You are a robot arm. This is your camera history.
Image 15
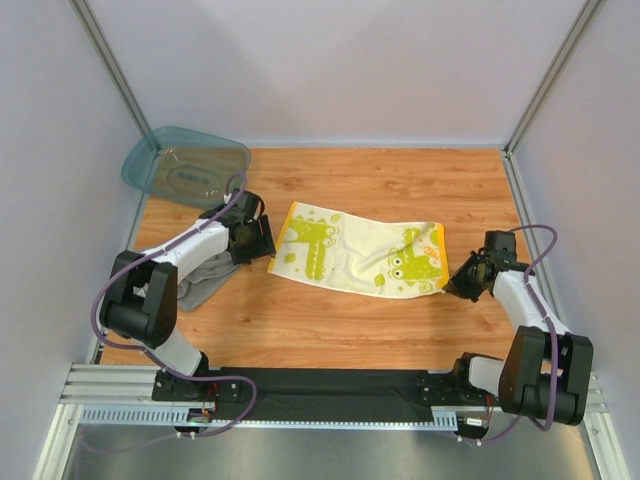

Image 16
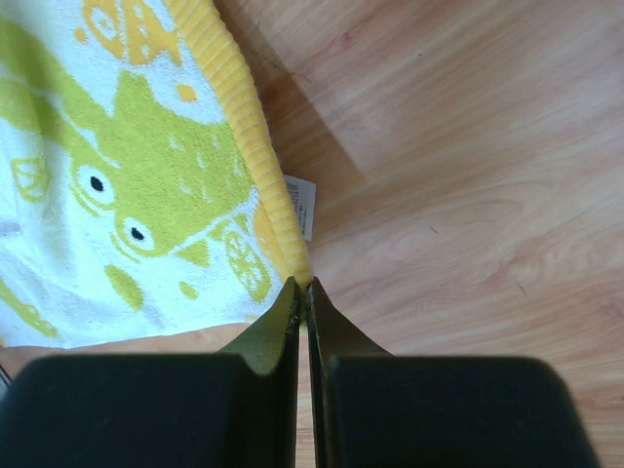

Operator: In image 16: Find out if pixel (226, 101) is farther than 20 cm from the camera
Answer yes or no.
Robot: No.
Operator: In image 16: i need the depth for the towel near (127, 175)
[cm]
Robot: ~19.6 cm.
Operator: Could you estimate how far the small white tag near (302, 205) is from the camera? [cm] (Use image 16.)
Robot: ~16.7 cm.
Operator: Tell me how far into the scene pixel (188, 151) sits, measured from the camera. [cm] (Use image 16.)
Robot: ~17.0 cm.
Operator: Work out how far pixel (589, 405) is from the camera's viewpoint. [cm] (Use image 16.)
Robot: ~16.5 cm.
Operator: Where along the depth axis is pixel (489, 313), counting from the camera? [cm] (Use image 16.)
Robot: ~15.9 cm.
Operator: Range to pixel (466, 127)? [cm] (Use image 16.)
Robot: ~12.4 cm.
